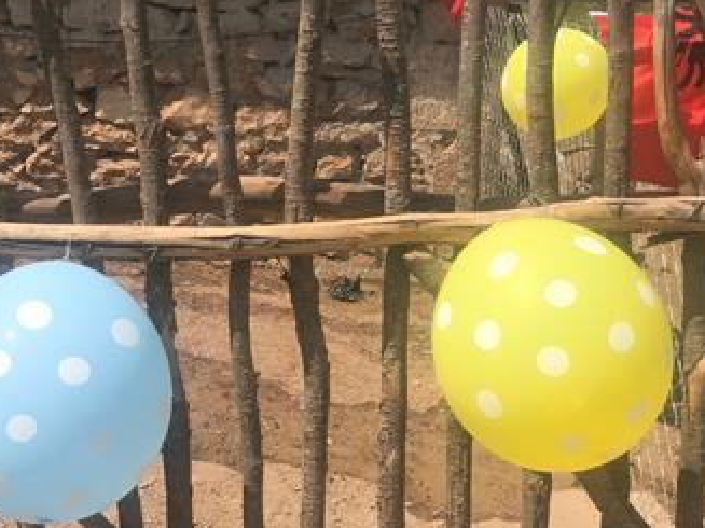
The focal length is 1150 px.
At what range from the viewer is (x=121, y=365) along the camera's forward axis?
74.5 inches

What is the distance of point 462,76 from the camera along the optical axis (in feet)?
7.90

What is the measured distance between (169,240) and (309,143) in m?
0.38

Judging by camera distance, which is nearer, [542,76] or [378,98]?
[542,76]

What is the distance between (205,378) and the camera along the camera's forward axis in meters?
5.42

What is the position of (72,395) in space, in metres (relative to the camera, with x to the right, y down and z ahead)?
(-0.45, 0.21, 1.83)

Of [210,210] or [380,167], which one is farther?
[380,167]

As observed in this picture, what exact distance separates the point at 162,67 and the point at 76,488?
4829mm

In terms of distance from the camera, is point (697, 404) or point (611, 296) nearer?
point (611, 296)

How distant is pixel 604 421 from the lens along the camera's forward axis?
1820 millimetres

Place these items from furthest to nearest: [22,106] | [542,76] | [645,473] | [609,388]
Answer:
[22,106], [645,473], [542,76], [609,388]

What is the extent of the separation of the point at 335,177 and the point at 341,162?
12 cm

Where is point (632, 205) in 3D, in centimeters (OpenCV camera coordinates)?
(56, -12, 230)

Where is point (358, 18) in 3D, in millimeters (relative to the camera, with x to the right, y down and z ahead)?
(37, -1350, 6402)

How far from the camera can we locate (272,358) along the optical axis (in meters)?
5.77

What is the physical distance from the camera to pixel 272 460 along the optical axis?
4.88m

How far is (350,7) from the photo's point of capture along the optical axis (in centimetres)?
637

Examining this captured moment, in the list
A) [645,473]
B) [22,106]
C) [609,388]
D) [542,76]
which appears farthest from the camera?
[22,106]

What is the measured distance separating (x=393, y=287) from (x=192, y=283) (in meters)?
4.14

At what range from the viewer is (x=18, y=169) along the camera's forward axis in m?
6.56

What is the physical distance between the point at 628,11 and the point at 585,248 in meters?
0.67

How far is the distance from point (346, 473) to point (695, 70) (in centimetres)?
216

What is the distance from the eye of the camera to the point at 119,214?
2743 mm
